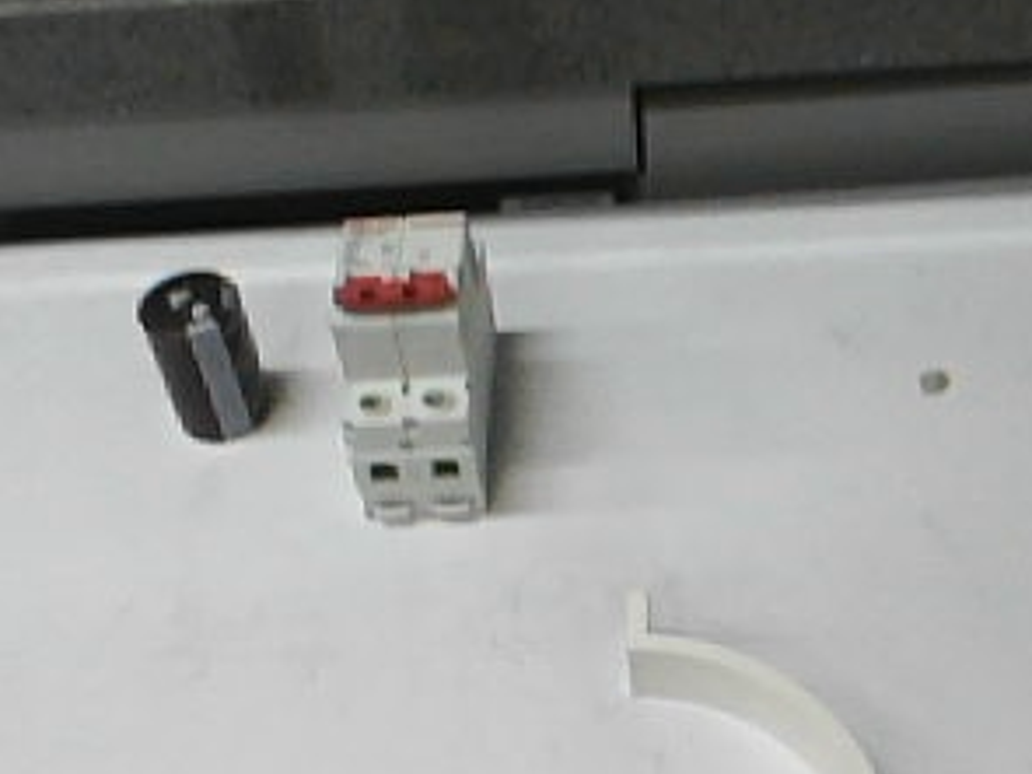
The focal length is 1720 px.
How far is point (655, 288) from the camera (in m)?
0.542
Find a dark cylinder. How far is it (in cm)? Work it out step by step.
Location: (190, 313)
Endpoints: (177, 274), (235, 435)
Size in pixels = √((235 - 177)² + (435 - 274)²) = 171 px
Real size ≈ 5.0 cm
Distance = focal length × real size / size in pixels = 1720 × 5.0 / 171 = 50.3 cm
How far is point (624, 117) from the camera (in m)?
0.558
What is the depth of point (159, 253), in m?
0.581
